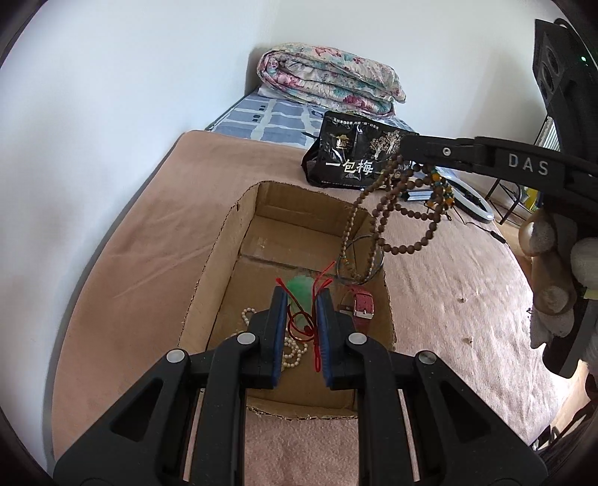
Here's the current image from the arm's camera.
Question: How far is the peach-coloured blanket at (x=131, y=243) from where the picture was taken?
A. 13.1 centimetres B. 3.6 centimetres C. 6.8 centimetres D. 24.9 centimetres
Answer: D

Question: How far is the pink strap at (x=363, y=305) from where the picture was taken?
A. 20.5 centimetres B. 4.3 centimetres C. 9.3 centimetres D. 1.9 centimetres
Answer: A

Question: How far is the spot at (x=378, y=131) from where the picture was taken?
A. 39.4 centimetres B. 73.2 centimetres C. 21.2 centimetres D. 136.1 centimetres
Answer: A

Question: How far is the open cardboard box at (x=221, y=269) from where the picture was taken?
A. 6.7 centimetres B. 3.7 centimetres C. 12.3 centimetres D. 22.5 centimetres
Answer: D

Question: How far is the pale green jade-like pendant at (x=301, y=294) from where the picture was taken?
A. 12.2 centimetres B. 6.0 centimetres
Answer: A

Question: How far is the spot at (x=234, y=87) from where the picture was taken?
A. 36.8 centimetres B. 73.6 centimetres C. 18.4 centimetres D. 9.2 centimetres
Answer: B

